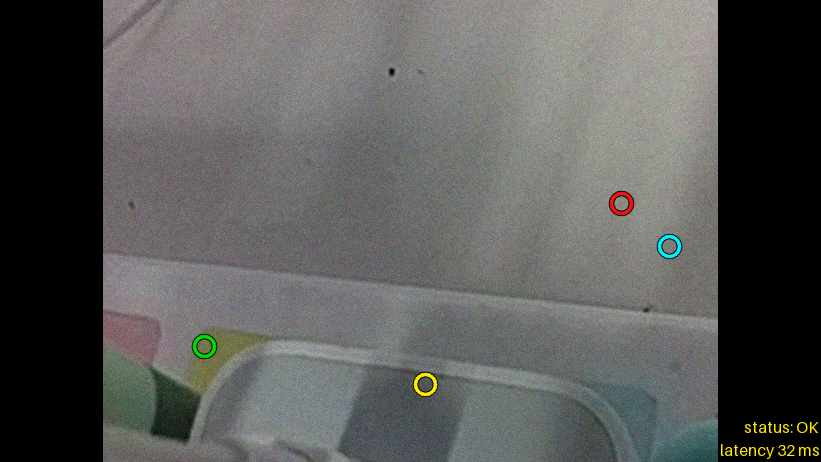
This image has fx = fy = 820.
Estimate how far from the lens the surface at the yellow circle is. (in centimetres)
Approximately 7.0 centimetres.
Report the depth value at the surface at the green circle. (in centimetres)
13.3 centimetres.
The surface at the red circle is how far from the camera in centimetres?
Estimated at 14.9 centimetres.
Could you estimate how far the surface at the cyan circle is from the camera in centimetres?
About 14.2 centimetres.
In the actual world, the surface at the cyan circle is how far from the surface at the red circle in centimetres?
Roughly 1.3 centimetres.
